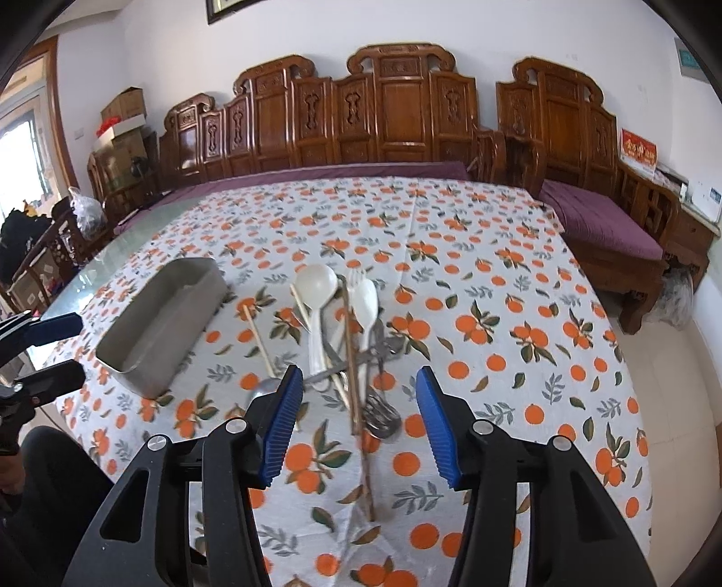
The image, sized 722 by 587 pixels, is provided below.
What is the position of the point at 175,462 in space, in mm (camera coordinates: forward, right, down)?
(60, -55, 47)

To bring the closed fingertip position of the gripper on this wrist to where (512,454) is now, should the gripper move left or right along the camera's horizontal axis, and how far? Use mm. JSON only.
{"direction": "right", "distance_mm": 41}

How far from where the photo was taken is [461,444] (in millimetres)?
70

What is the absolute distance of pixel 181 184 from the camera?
156.7 cm

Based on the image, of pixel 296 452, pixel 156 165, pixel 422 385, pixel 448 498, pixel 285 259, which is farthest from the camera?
pixel 156 165

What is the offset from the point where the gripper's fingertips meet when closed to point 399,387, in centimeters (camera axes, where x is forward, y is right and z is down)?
(11.7, 3.6, 3.9)

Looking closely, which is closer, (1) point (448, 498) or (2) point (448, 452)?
(2) point (448, 452)

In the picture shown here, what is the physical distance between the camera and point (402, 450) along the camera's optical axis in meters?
0.201

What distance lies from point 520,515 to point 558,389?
0.131 metres

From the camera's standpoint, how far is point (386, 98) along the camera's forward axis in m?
1.060

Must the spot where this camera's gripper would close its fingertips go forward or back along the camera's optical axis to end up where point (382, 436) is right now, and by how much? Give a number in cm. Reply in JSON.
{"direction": "forward", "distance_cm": 8.3}

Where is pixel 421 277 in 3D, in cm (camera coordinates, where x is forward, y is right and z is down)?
(36.1, 8.2, -3.6)

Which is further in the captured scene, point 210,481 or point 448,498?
point 448,498

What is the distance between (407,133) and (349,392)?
4.182 ft

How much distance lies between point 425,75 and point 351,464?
145.6 centimetres

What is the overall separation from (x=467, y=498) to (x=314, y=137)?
1.505m

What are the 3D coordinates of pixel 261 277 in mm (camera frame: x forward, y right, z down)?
(399, -146, -42)

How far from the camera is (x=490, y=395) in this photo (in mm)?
227

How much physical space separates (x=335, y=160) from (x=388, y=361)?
1289mm

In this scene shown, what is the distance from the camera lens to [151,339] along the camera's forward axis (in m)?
0.319

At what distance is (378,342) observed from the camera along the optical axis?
0.941ft

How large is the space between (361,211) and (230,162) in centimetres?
135.9

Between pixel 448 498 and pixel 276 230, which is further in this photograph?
pixel 276 230

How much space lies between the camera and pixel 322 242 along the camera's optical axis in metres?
0.453

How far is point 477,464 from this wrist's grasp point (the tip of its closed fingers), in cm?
7.4

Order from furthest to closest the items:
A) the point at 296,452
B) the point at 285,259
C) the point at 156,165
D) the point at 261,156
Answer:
the point at 156,165 > the point at 261,156 > the point at 285,259 > the point at 296,452

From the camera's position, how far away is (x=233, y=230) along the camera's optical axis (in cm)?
54.5
